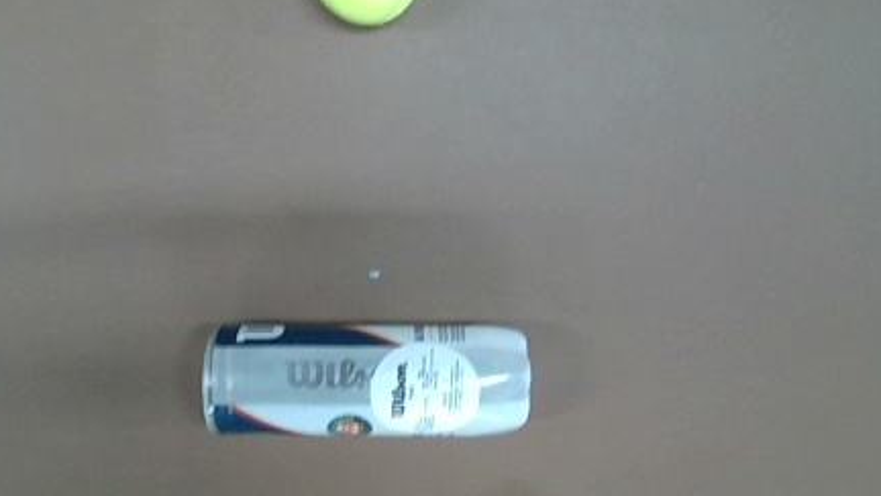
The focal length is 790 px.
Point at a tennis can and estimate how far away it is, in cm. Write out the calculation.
Pixel: (366, 380)
Opposite edges: (202, 379), (531, 379)
Size in the image = 531 - 202 = 329 px
True size ≈ 21.0 cm
Distance from the camera = focal length × true size / size in the image = 790 × 21.0 / 329 = 50.4 cm
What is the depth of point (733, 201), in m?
0.55
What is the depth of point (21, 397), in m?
0.57
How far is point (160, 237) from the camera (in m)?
0.55
